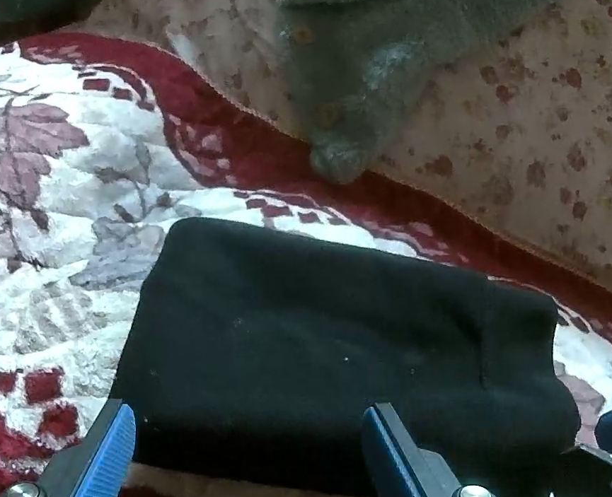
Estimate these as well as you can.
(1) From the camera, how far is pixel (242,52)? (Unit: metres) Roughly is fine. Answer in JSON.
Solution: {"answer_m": 0.54}
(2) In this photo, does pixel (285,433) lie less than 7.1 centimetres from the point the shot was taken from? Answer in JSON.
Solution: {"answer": false}
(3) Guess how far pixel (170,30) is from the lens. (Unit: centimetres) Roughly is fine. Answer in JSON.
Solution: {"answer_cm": 58}
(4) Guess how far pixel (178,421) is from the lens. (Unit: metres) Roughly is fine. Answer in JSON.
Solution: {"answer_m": 0.15}
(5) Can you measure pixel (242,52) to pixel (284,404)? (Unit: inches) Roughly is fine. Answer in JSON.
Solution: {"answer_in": 20}
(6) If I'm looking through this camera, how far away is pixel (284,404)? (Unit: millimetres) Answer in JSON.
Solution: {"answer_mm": 169}
